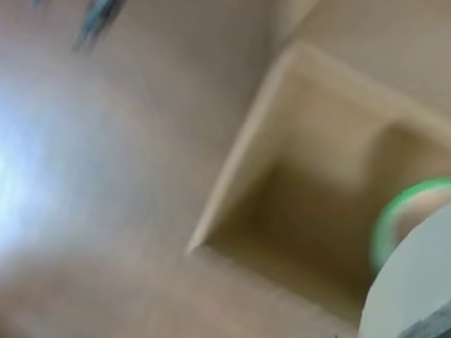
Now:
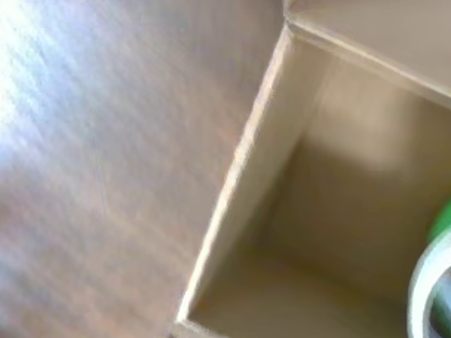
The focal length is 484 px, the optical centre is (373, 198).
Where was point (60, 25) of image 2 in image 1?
[108, 134]
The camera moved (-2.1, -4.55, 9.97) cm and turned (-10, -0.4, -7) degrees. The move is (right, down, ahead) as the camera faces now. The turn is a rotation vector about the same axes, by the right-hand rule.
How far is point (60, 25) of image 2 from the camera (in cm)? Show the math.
Match in image 1: (108, 134)
Lens distortion: too large to triangulate
Estimated depth ≈ 27.6 cm
